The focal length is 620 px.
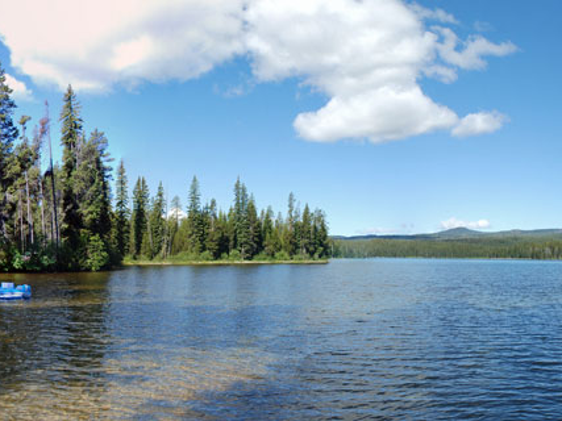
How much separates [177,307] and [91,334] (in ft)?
32.9

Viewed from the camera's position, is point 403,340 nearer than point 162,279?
Yes

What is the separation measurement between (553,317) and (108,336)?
817 inches

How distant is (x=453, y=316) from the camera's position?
29.5m

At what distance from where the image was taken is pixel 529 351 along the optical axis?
793 inches

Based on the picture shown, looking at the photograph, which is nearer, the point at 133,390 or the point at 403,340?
the point at 133,390

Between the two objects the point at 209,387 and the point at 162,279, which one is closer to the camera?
the point at 209,387

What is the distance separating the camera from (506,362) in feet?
59.8

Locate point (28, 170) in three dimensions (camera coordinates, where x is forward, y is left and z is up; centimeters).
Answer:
(5892, 2495, 396)

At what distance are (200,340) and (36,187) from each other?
4604cm

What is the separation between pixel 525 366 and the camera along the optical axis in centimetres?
1776

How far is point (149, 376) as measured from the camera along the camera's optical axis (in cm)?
1445

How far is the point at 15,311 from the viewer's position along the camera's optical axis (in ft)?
87.4

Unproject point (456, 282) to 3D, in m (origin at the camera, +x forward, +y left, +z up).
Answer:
(63.38, -17.18, -7.13)

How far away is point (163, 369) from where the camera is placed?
15.4 metres

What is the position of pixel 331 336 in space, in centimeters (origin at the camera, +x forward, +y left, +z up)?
(2207, -170, -443)

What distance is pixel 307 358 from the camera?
17636mm

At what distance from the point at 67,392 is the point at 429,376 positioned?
346 inches

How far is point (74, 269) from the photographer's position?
65112mm

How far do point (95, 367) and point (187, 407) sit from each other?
432 cm

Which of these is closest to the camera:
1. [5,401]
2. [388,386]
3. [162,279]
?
[5,401]

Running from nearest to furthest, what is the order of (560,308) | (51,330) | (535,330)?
(51,330)
(535,330)
(560,308)

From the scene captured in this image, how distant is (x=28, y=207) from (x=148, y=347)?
4276cm
